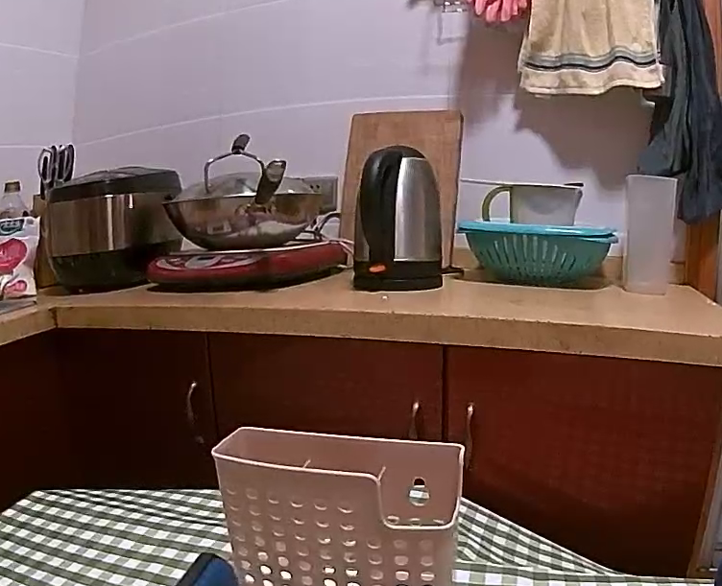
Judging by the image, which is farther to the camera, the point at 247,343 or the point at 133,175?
the point at 133,175

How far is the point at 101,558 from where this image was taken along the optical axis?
1.696 feet

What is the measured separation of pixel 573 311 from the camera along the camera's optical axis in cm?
76.1

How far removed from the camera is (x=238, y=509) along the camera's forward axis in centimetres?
42.6

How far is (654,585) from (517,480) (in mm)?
317

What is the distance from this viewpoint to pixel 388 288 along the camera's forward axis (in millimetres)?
932

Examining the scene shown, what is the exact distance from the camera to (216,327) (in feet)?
2.775

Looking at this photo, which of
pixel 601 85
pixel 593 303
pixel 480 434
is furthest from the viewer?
pixel 601 85

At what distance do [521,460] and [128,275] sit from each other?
0.831 m

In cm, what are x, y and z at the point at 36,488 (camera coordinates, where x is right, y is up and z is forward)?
(-61.1, -31.9, 92.1)

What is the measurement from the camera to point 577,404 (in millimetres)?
699

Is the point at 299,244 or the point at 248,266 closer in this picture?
the point at 248,266

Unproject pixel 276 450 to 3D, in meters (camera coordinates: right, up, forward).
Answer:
(-0.071, -0.126, 0.469)

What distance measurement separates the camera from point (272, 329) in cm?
81.2

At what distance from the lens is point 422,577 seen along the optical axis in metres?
0.391

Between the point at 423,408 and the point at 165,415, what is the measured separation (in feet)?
1.449

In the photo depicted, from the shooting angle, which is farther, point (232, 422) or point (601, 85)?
point (601, 85)

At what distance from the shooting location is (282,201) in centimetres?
103.8

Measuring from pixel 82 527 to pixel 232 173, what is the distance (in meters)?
0.647

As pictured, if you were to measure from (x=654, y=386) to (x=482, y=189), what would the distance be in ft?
1.759

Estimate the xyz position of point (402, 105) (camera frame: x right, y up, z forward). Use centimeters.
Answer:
(8.1, 43.2, 130.3)

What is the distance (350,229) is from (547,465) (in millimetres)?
763

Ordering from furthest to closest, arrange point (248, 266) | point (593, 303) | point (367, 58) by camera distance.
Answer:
1. point (367, 58)
2. point (248, 266)
3. point (593, 303)
